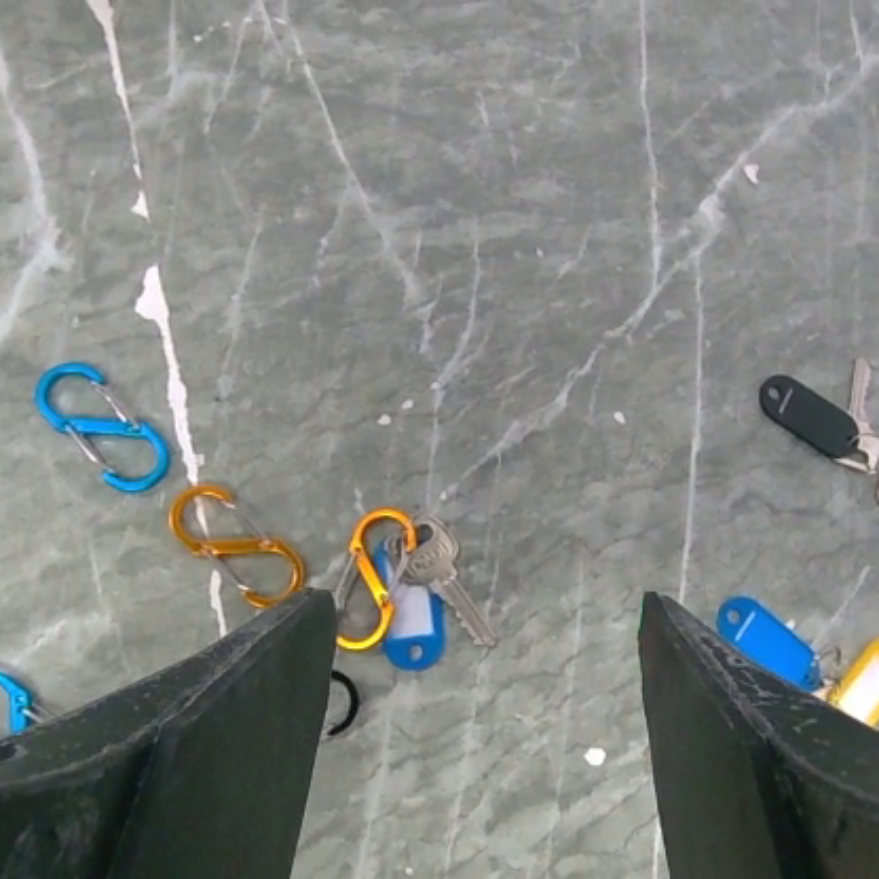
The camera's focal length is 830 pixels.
In camera coordinates, the black-tagged key at pixel column 791, row 402 has a depth of 35cm.
Side to side, the width of the blue S-shaped clip at pixel column 79, row 427 is about 2cm.
The straight-line distance between the blue S-shaped clip at pixel column 79, row 427 and the black-tagged key at pixel column 791, row 402 is 27cm.
Judging from the image, the blue S-shaped clip at pixel column 79, row 427 is about 5cm long.
Between the blue S-shaped clip at pixel column 79, row 427 and the blue-tagged key at pixel column 749, row 628, the one more in the foreground is the blue S-shaped clip.
